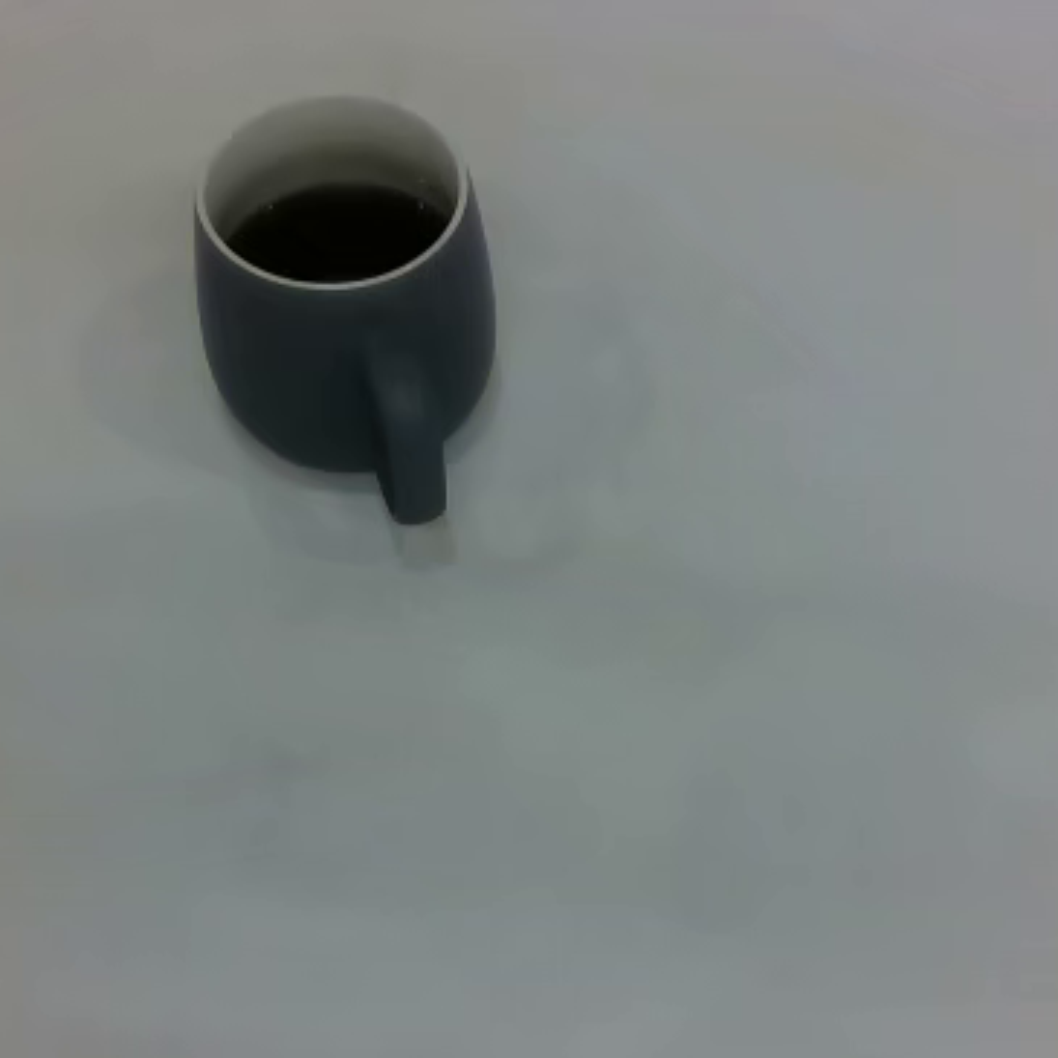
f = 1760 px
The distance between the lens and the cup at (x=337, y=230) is 57 centimeters.
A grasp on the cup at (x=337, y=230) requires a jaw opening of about 9 centimeters.
